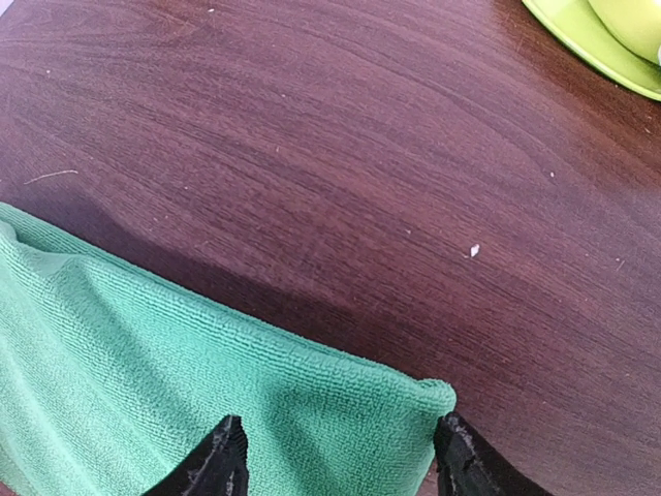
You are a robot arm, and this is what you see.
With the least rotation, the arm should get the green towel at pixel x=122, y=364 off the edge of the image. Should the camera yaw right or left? Right.
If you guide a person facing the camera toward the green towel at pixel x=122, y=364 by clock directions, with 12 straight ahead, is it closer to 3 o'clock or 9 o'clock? 3 o'clock.
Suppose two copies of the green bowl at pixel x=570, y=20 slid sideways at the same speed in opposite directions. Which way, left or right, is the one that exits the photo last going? Left.
